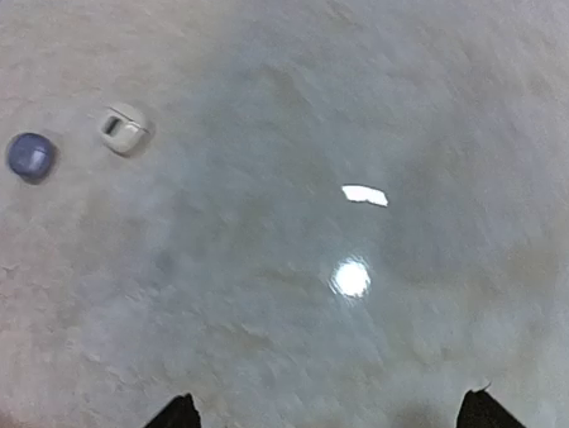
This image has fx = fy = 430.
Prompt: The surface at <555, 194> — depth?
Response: 301 millimetres

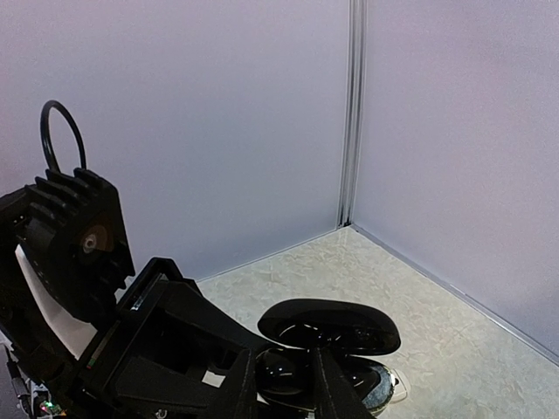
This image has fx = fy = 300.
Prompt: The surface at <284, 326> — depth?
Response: 105 millimetres

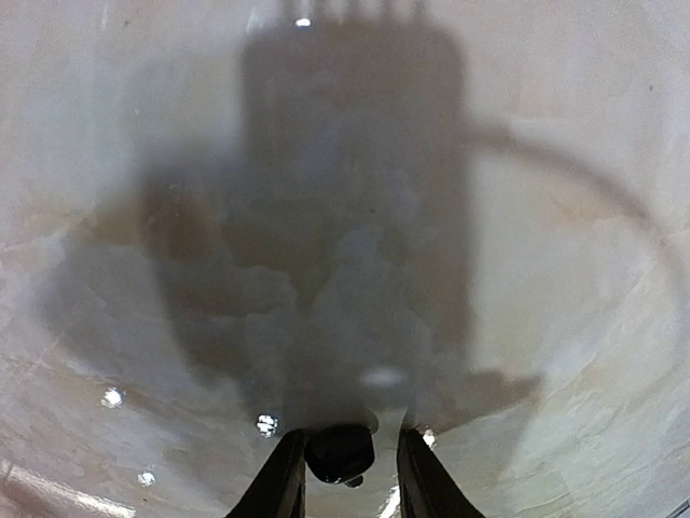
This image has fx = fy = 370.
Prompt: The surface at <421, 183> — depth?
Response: 62 millimetres

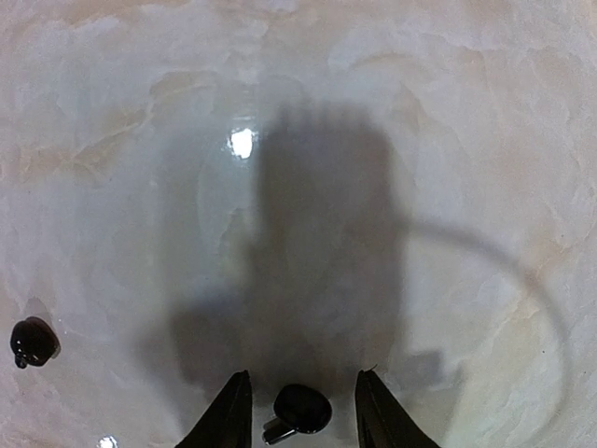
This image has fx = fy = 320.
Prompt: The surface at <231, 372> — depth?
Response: 94 millimetres

